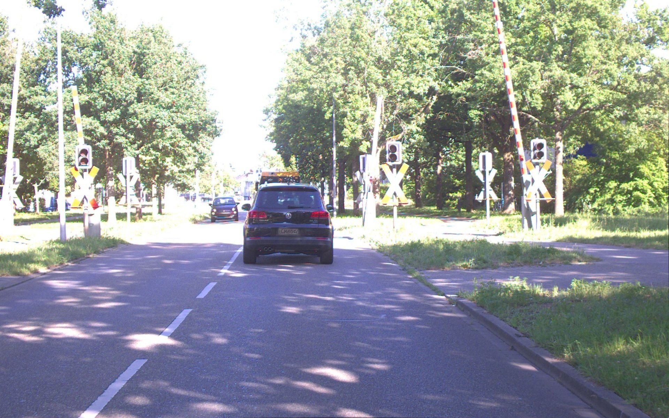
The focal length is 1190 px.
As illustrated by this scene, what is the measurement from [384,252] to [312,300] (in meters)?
11.7

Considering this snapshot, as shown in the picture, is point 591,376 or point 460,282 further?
point 460,282

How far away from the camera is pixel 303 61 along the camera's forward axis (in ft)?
174

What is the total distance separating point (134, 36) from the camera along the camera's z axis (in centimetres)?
5533

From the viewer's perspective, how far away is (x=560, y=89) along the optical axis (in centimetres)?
4802

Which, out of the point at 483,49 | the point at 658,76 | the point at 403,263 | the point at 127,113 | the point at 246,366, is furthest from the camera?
the point at 483,49

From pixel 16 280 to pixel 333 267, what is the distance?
594 centimetres

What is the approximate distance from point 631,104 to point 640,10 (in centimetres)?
434

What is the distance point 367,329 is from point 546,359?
316 cm

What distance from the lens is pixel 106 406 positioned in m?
8.49

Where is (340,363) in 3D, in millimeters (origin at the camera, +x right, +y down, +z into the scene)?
(73, 1405, 10667)

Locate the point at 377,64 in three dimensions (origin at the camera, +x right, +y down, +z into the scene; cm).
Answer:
(203, -626, 5345)

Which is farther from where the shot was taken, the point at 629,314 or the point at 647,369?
the point at 629,314

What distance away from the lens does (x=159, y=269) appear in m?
23.4

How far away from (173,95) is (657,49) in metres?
21.3

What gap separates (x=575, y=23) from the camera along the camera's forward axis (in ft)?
158

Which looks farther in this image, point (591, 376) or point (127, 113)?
point (127, 113)

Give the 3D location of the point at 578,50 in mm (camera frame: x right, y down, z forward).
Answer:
(10375, -6446, 50260)

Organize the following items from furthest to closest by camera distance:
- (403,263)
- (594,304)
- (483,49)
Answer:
(483,49), (403,263), (594,304)

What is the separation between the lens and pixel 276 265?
23.7 m

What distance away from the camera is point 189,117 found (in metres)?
54.4

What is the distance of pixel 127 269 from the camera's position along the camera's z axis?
23808 mm

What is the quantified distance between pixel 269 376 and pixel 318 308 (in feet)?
18.5
